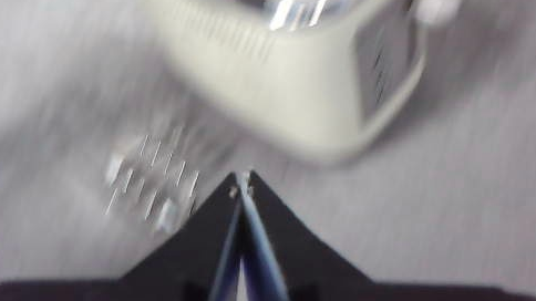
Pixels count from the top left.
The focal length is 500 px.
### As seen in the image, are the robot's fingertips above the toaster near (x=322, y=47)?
no

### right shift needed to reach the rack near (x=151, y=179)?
no

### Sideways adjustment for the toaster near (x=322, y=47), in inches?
right 2.0 in

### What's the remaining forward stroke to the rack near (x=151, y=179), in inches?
approximately 11.9 in

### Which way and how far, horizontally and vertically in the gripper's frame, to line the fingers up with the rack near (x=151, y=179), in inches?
left 3.4 in, then down 7.0 in

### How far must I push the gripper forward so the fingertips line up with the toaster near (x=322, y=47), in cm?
approximately 19.8 cm

